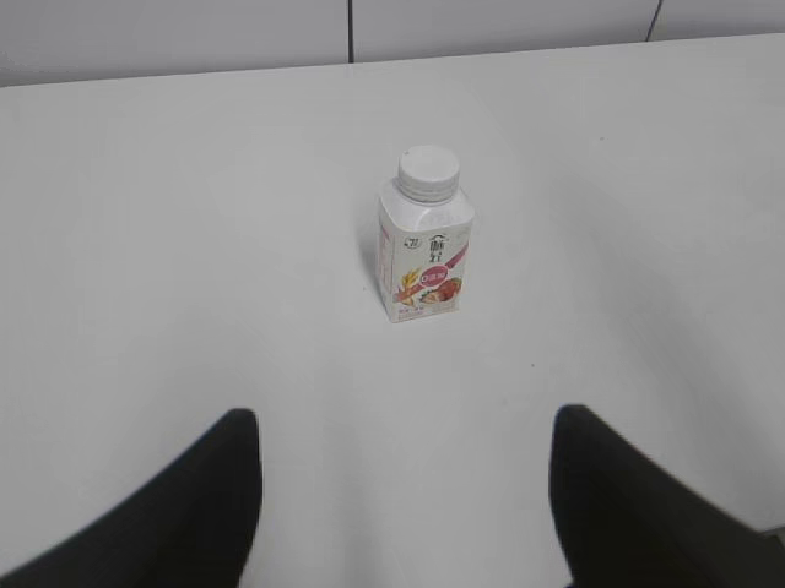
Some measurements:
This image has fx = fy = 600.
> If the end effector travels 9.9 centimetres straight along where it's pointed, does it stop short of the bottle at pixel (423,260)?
yes
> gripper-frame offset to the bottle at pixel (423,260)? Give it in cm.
right 1.5 centimetres, down 4.7 centimetres and forward 24.3 centimetres
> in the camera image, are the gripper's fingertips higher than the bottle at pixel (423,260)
no
